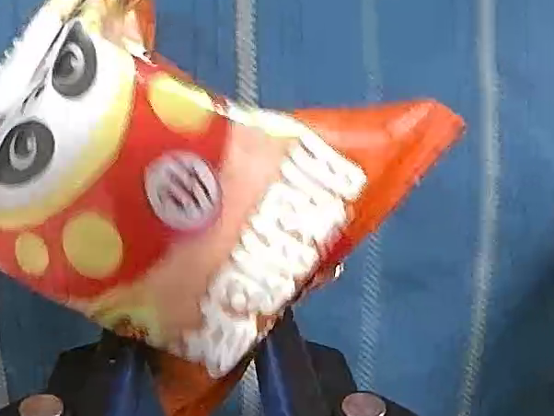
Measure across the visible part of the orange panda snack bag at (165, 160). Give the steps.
Actual size ≈ 6.3 cm
Endpoints: (15, 43), (320, 281)
Size in the image = sqrt((320 - 15)^2 + (281 - 43)^2) = 387 px
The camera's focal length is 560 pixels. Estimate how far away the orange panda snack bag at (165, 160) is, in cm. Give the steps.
Distance from the camera = focal length * actual size / size in the image = 560 * 6.3 / 387 = 9.1 cm
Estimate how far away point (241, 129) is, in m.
0.09
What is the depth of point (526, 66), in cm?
14.0
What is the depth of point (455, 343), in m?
0.14
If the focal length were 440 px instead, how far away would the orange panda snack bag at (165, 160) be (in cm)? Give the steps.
Distance from the camera = focal length * actual size / size in the image = 440 * 6.3 / 387 = 7.2 cm
